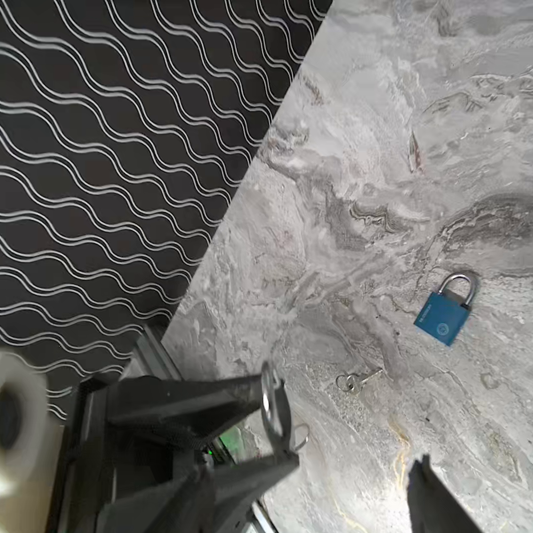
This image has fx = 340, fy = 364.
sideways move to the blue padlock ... 12.1 centimeters to the right
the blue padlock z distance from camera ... 30.1 centimeters
